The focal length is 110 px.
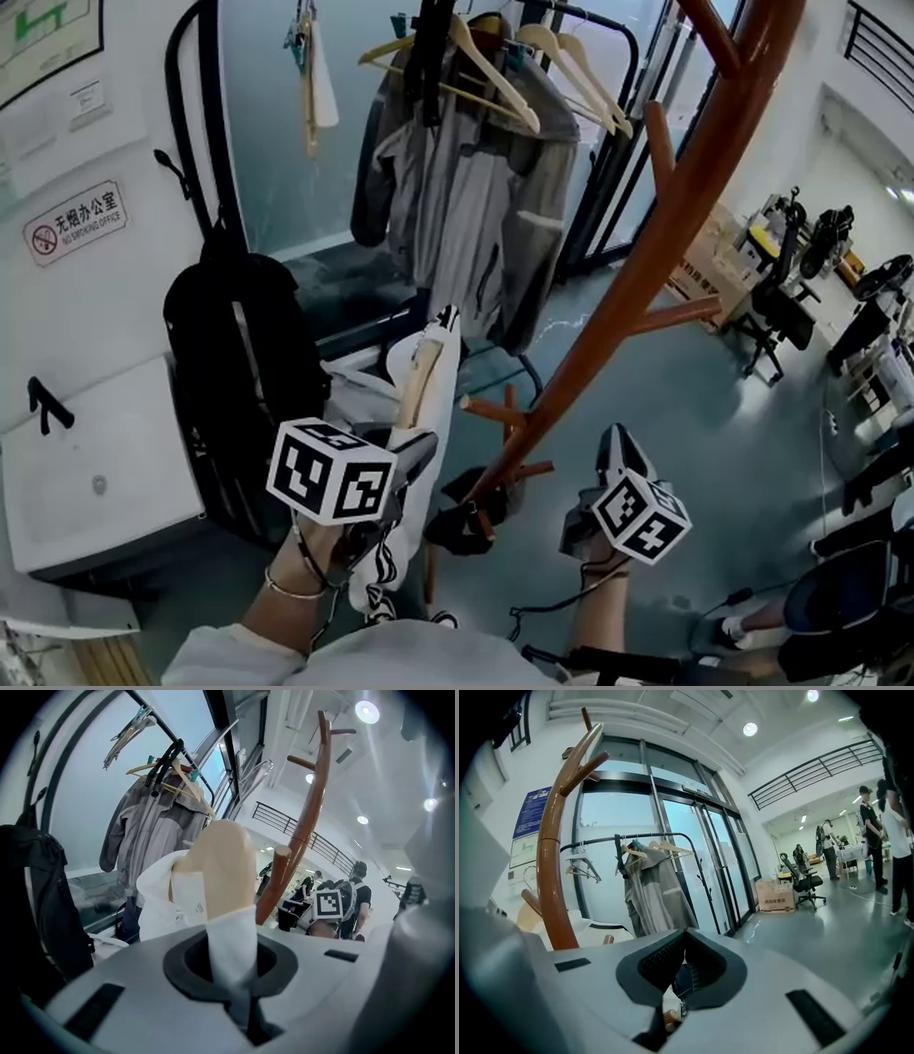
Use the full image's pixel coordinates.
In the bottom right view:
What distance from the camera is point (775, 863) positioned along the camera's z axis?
3104 millimetres

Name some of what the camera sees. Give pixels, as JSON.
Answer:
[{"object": "pole", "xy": [549, 868]}]

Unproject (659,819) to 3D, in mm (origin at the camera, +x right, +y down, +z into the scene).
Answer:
(-326, -655, 1179)

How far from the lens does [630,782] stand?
103.4 centimetres

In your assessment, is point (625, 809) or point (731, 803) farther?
point (731, 803)

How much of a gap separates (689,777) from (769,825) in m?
3.509

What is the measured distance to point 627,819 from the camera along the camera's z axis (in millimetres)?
1040

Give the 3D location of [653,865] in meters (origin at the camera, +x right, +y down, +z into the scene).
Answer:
(-0.191, -0.053, 0.590)

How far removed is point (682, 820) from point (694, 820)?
0.775 feet

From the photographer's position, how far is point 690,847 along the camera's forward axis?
1431 mm

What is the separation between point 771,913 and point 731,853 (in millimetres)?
1554

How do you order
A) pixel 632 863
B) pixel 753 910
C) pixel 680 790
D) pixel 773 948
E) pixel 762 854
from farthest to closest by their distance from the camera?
pixel 762 854
pixel 753 910
pixel 680 790
pixel 773 948
pixel 632 863

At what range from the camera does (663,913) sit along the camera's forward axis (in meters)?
0.625

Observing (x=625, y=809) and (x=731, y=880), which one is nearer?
(x=625, y=809)

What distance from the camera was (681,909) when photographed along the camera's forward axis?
1.783ft

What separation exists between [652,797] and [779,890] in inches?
105.48

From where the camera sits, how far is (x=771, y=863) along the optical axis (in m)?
2.754

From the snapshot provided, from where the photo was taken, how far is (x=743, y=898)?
209.9 cm
